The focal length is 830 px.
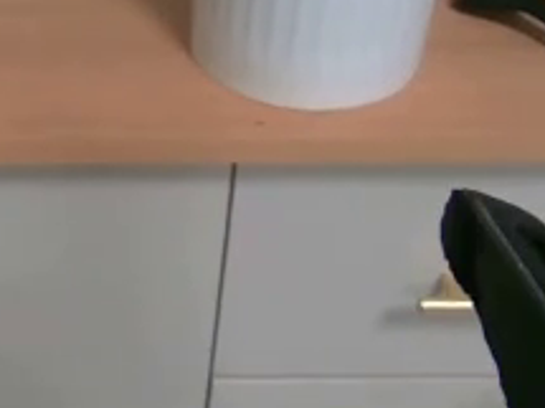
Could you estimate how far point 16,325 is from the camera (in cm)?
49.3

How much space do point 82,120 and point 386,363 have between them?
0.277 m

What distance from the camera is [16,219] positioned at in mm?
434

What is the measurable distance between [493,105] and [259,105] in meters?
0.121

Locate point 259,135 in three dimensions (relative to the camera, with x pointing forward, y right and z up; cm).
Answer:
(41.3, -0.8, 3.4)

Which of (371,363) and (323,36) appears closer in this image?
(323,36)

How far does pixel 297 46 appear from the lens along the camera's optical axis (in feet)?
1.338

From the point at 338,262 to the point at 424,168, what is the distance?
7.6 cm

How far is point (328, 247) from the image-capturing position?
48.5cm

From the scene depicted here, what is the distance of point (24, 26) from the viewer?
1.551 feet

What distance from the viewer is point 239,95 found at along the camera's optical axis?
43.6cm

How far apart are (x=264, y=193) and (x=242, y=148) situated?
4.5 centimetres

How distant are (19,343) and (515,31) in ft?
1.156

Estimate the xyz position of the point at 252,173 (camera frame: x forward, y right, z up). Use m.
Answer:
(0.438, -0.012, 0.016)

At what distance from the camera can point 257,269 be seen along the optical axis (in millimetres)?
489

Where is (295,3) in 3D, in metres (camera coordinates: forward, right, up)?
(0.395, 0.009, 0.094)

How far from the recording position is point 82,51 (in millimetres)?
455

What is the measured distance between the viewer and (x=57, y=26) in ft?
1.562

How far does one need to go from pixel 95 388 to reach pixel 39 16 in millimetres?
250

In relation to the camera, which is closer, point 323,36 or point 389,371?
point 323,36
